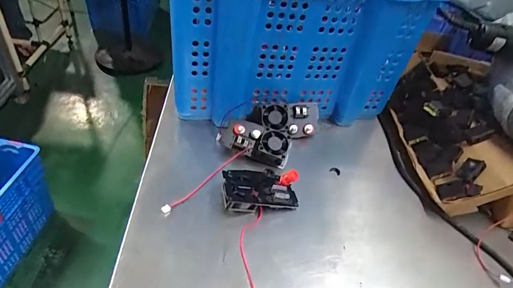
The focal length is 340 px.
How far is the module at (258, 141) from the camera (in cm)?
48.0
